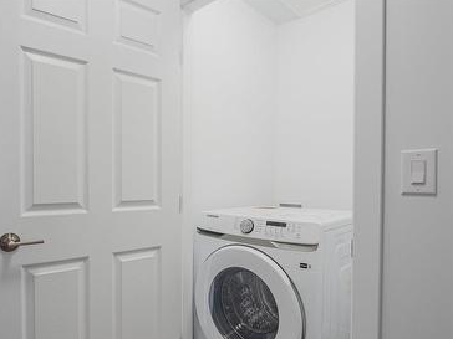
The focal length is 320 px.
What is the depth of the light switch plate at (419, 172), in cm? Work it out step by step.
Opposite edges: (420, 149), (421, 195)
Physical span ≈ 12.0 cm
Span in pixels = √((421 - 420)² + (195 - 149)²) = 46 px
Distance = focal length · physical span / span in pixels = 320 · 12.0 / 46 = 83.5 cm
